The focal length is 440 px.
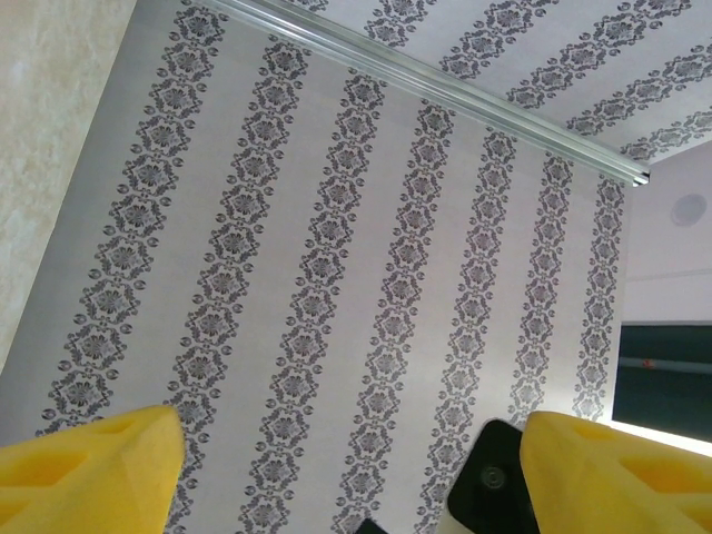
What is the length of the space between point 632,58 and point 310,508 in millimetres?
797

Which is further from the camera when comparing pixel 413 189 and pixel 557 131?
pixel 557 131

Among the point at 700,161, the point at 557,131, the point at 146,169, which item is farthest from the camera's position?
the point at 700,161

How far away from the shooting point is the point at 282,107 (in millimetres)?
671

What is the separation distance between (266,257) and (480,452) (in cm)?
50.9

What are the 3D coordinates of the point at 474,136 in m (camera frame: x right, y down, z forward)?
(0.224, -0.239, 0.777)

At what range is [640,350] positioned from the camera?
2.158 metres

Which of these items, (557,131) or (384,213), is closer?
(384,213)

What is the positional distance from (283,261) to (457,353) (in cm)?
32.4

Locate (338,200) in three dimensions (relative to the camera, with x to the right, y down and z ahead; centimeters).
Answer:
(-1.5, -10.9, 68.5)

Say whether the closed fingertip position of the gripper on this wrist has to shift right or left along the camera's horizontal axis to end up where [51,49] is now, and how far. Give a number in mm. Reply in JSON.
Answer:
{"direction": "left", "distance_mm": 264}

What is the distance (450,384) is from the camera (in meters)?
0.714

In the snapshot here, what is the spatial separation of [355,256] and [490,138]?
342mm

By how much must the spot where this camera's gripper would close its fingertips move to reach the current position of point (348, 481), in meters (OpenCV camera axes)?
(0.000, 0.278, 0.553)

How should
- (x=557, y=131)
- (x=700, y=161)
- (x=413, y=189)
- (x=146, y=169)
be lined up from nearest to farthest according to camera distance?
(x=146, y=169)
(x=413, y=189)
(x=557, y=131)
(x=700, y=161)

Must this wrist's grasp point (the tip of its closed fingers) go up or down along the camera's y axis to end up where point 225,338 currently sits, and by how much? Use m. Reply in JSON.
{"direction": "down", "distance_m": 0.060}

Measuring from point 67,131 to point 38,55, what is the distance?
0.375ft

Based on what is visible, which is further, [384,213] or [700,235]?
[700,235]

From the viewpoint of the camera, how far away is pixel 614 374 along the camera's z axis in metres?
0.822

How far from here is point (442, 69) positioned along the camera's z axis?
2.384 ft

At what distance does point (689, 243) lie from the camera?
1.859 m

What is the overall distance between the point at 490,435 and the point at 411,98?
677 mm

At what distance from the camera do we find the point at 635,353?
217.7 cm

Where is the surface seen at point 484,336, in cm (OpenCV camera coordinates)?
(23.1, 11.2, 74.3)

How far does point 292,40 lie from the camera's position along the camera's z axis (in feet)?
2.245

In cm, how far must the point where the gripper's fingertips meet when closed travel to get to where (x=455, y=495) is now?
9.6

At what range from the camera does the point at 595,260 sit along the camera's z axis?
835 millimetres
